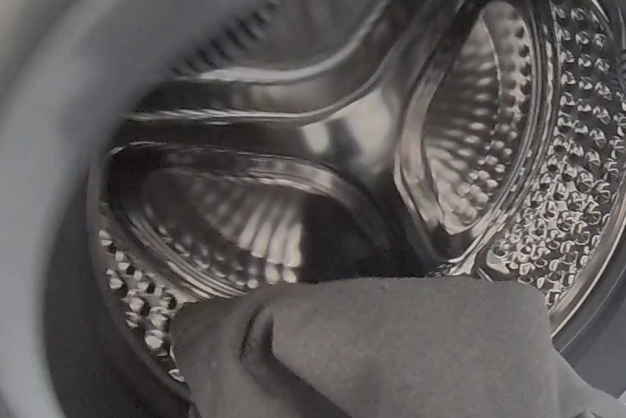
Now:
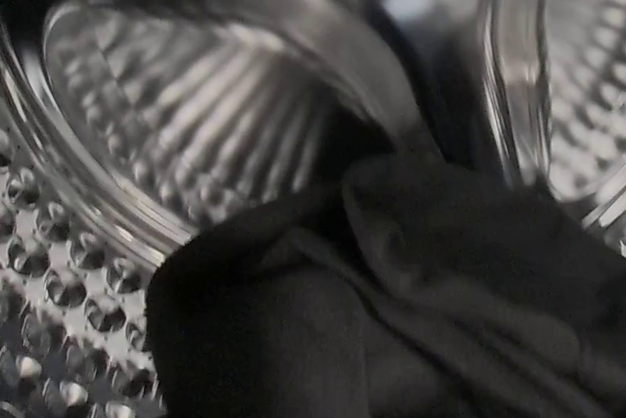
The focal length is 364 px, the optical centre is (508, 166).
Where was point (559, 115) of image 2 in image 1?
[447, 190]
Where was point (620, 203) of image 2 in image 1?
[493, 228]
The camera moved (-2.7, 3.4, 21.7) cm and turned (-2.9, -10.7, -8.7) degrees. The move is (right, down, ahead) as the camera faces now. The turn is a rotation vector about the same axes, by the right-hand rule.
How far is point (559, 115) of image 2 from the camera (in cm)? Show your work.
Match in image 1: (447, 190)
Lens distortion: small
Without the rotation = (447, 190) rotated by (2.9, 10.7, 8.7) degrees = (514, 167)
Parallax in y = 167 - 115 = 52 px
Pixels from centre = 167 - 166 = 1 px
Depth = (focal length * move down - pixels from centre * move ahead) / parallax = (364 * 3.4 - 1 * 21.7) / 52 = (1237.6 - 21.7) / 52 = 1215.9 / 52 = 23.4 cm
